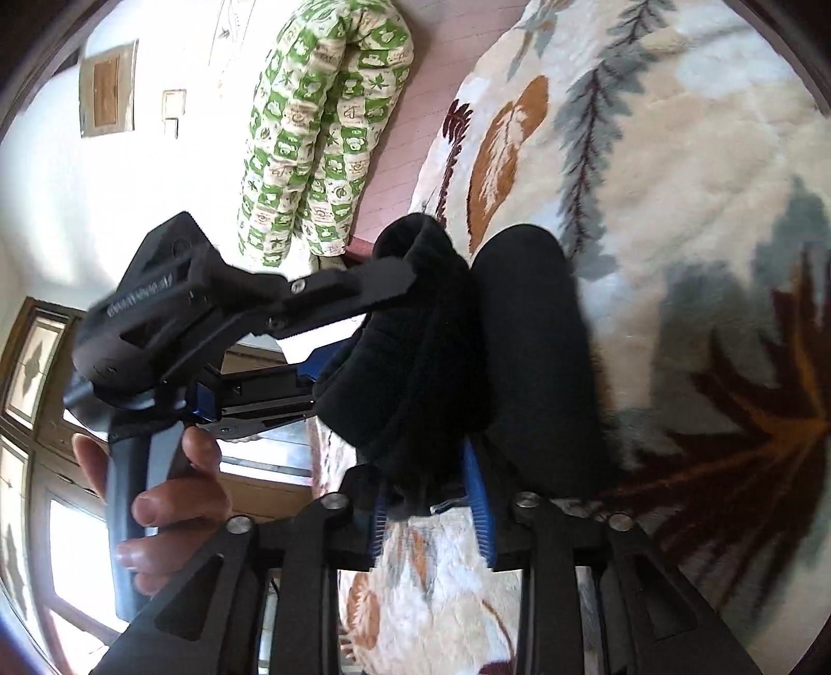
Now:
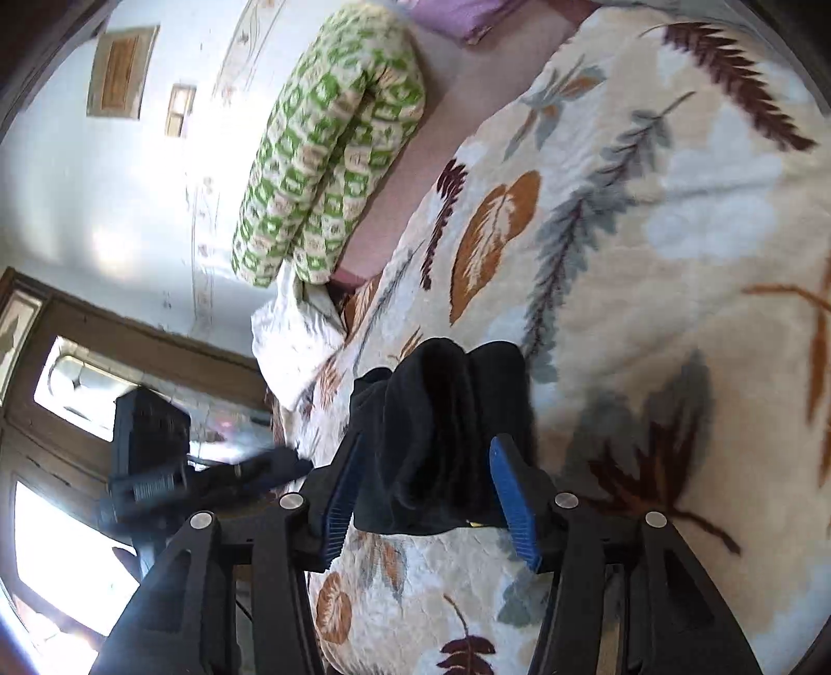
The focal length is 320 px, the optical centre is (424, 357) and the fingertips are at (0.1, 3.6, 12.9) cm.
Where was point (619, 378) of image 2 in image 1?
[706, 239]
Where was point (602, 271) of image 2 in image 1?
[643, 131]
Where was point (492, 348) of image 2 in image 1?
[515, 233]
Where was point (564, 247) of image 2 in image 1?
[589, 125]
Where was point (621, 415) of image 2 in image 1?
[723, 290]
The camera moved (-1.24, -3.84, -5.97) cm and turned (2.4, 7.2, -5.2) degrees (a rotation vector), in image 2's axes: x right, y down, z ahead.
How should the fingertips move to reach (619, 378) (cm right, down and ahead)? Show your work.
Match in image 1: (706, 239)
Lens distortion: too large to triangulate
Estimated depth: about 14.1 cm
Right of the camera: about 10.0 cm
Down from the camera: about 1.1 cm
From the fingertips = (right, down, depth) - fingertips = (10.0, 1.1, 14.1) - (0.1, 3.6, 12.9) = (9.9, -2.5, 1.2) cm
Between the fingers? no
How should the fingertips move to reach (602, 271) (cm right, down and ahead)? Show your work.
Match in image 1: (643, 131)
Lens distortion: too large to triangulate
Estimated depth: about 16.6 cm
Right of the camera: about 10.7 cm
Down from the camera: about -5.1 cm
From the fingertips = (right, down, depth) - fingertips = (10.7, -5.1, 16.6) - (0.1, 3.6, 12.9) = (10.6, -8.7, 3.7) cm
Between the fingers? no
